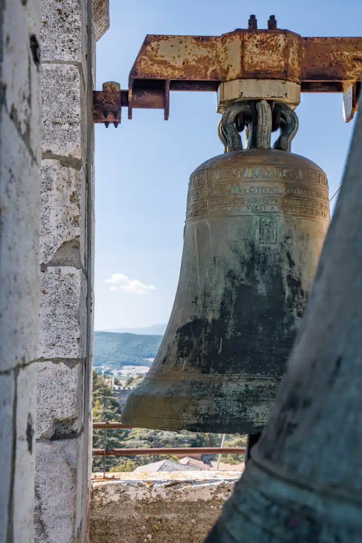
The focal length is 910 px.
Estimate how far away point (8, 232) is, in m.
1.721
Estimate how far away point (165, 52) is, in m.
3.147
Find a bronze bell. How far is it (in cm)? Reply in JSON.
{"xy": [238, 279], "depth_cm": 291.6}
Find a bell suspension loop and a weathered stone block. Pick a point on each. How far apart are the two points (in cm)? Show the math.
Bell suspension loop: pixel (257, 125), depth ≈ 311.3 cm
Weathered stone block: pixel (63, 214), depth ≈ 284.4 cm
Gap across the image ≈ 70.5 cm
Depth gap = 311.3 - 284.4 = 26.9 cm
Total distance = √(gap across the image² + depth gap²) = √(70.5² + 26.9²) = 75.5 cm
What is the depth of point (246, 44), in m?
3.110
